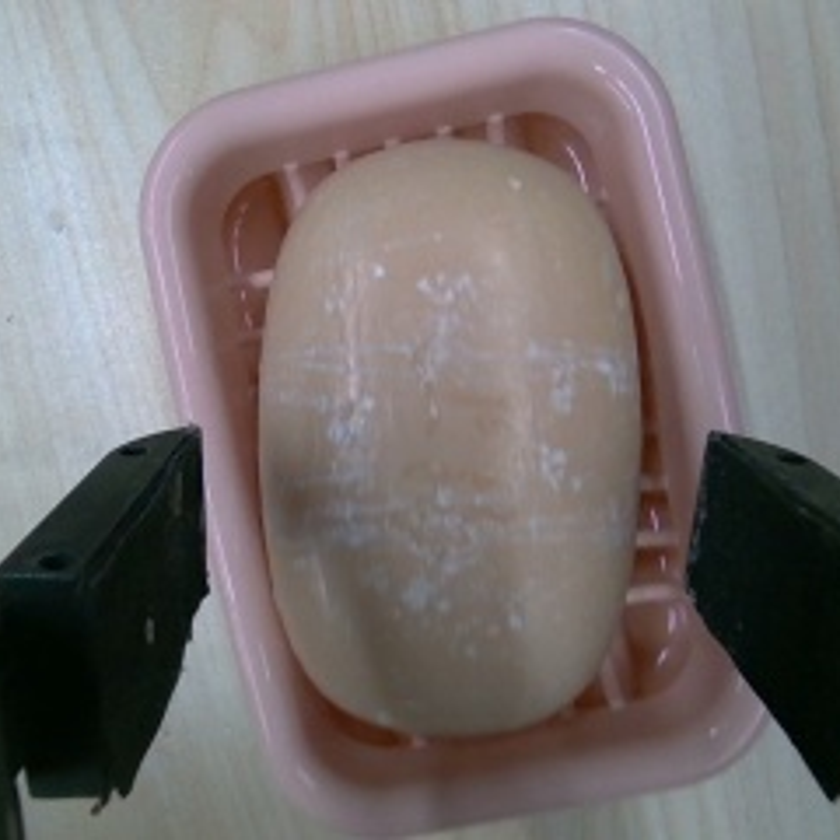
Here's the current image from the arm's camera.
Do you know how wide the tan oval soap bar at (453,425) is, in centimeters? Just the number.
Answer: 5.5
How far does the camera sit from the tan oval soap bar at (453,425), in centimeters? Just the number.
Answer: 10.5
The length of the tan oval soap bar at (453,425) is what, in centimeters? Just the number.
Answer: 8.8
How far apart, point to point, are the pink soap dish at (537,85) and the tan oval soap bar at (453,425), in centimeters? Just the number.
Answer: 5.5
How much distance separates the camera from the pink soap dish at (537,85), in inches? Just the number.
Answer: 4.6
